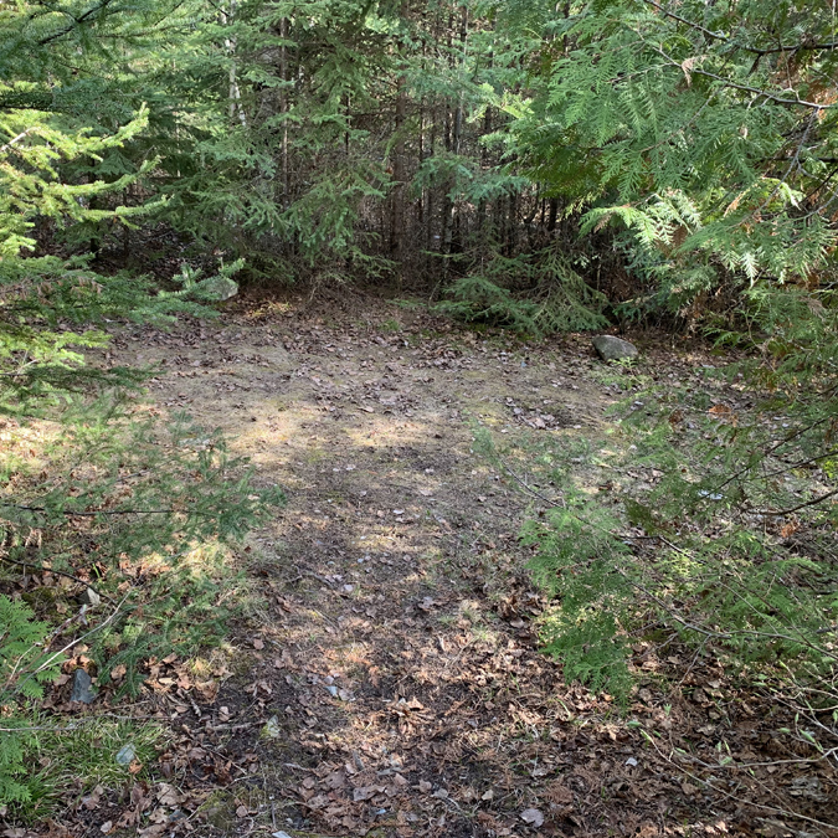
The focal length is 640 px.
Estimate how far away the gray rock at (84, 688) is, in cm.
395.4
